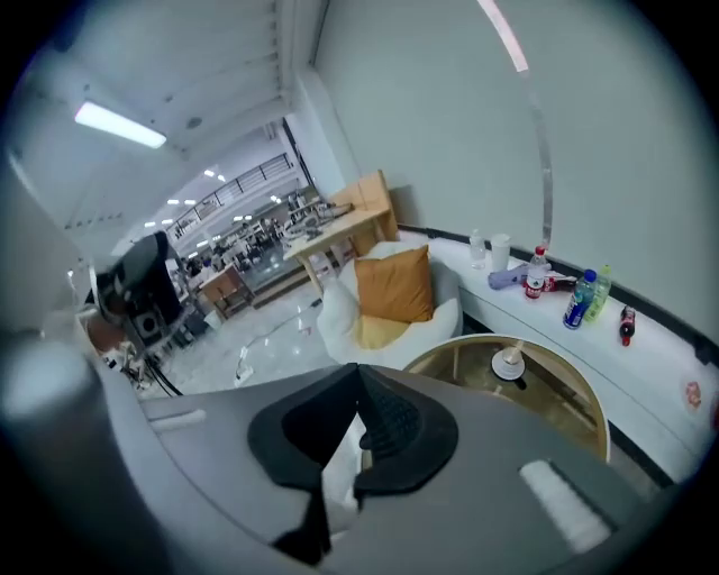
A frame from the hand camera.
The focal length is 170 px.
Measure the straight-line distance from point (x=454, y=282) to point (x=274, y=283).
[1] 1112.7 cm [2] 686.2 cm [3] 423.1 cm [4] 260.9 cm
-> [4]
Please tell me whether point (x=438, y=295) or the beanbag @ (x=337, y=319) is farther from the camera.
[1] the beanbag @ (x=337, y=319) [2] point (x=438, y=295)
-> [1]
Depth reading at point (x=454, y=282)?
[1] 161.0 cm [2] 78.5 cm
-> [2]
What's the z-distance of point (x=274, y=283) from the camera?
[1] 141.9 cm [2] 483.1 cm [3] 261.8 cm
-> [3]
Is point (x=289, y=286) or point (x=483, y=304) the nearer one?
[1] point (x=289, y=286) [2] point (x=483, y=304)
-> [2]
